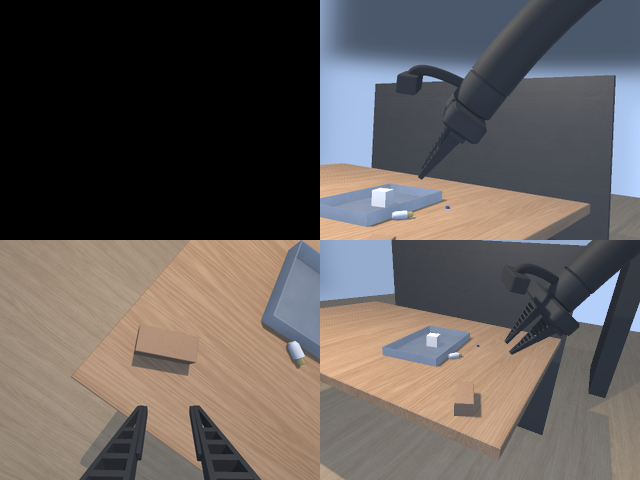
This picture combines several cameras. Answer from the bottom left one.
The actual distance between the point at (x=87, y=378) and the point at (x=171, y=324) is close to 15.4 centimeters.
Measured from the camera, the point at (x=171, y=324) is 27.5 centimeters away.
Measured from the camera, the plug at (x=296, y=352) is 30.6 centimeters away.
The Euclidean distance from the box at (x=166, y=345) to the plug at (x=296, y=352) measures 25.2 centimeters.
